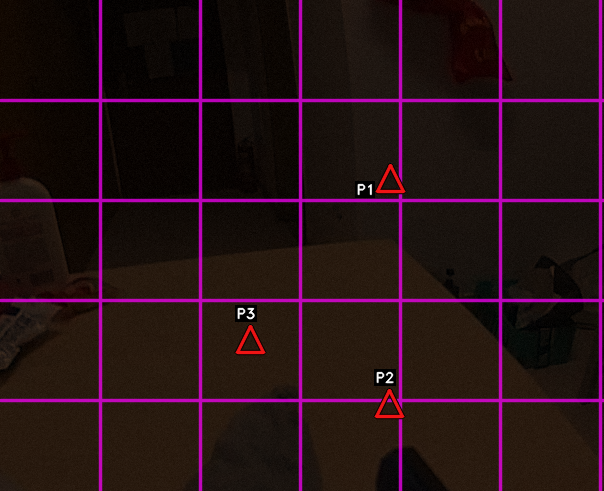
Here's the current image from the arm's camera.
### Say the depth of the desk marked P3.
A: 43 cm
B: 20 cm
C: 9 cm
A

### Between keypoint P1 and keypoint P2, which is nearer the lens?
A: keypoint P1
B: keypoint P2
B

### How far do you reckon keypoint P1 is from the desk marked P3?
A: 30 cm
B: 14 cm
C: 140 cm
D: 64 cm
C

